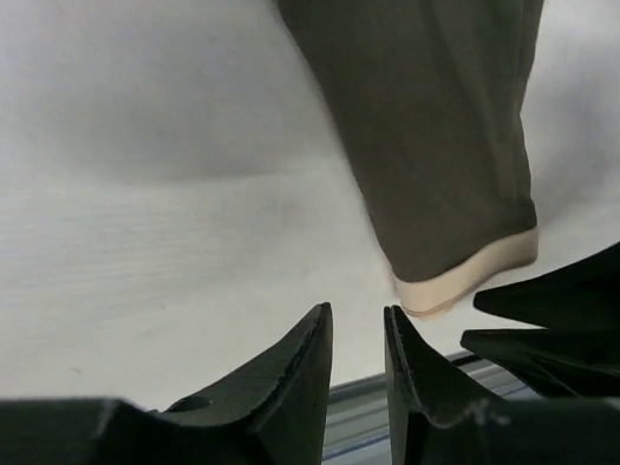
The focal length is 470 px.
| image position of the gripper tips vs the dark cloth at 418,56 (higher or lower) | lower |
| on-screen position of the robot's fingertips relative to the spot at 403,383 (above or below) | above |
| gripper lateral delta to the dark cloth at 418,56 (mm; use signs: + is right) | 19 |
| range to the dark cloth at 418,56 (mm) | 166 |
